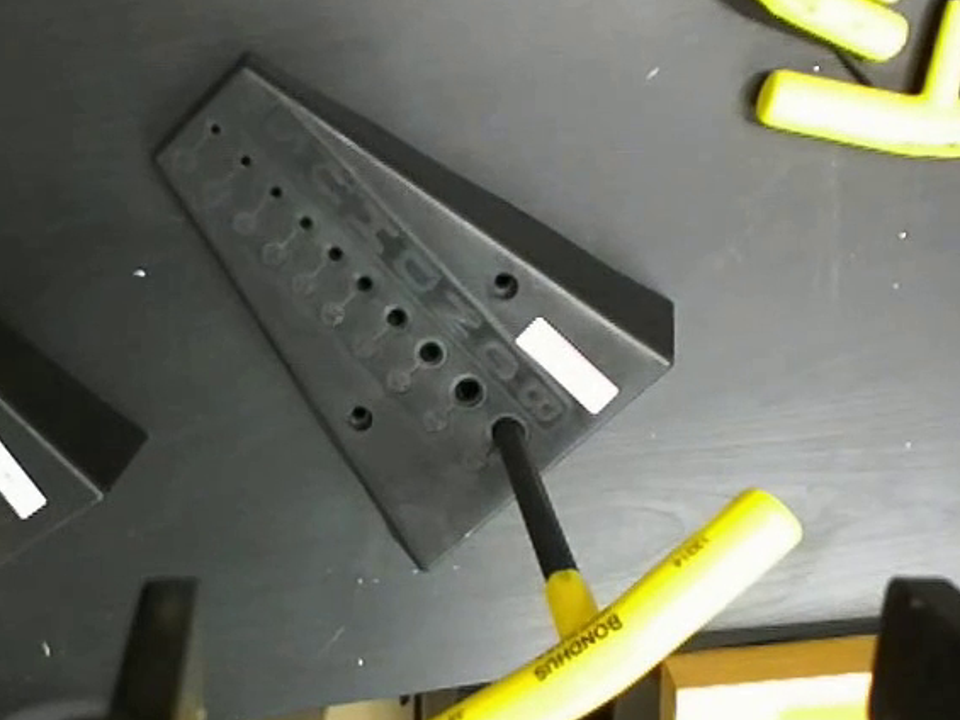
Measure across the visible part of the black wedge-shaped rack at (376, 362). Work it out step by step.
Physical span ≈ 19.3 cm
Edge pixels: (241, 63), (563, 458)
Span in pixels = √((563 − 241)² + (458 − 63)²) = 510 px
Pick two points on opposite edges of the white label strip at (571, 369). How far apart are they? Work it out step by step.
Physical span ≈ 4.4 cm
Edge pixels: (525, 328), (608, 403)
Span in pixels = √((608 − 525)² + (403 − 328)²) = 112 px
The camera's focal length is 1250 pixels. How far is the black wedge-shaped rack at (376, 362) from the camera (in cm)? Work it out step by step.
Distance = focal length × physical span / span in pixels = 1250 × 19.3 / 510 = 47.3 cm
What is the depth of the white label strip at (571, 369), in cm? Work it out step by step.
Distance = focal length × physical span / span in pixels = 1250 × 4.4 / 112 = 49.1 cm
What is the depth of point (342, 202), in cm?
46.4
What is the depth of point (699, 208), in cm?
49.3
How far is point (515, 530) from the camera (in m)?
0.556
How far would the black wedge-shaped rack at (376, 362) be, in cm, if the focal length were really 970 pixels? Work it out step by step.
Distance = focal length × physical span / span in pixels = 970 × 19.3 / 510 = 36.7 cm
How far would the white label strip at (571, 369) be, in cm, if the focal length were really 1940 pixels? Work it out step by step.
Distance = focal length × physical span / span in pixels = 1940 × 4.4 / 112 = 76.2 cm
